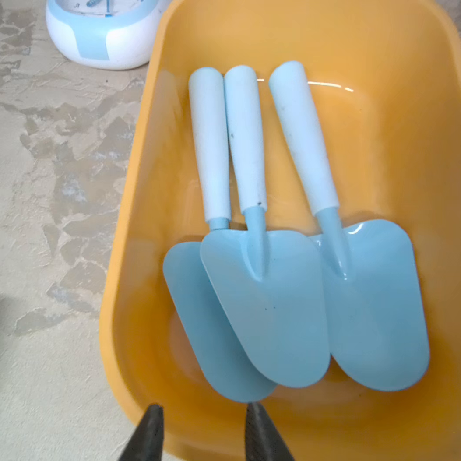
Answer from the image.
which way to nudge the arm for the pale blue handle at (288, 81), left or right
right
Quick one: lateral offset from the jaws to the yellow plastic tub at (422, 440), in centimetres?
8.9 cm to the right
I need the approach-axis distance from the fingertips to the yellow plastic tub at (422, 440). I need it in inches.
0.6 in
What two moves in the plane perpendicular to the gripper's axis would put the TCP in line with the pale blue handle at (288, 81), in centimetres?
5.5 cm to the right; 10.0 cm up
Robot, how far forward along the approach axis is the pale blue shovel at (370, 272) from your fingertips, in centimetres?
8.7 cm
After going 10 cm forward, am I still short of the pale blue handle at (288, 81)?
yes
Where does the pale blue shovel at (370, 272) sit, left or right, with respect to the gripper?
right
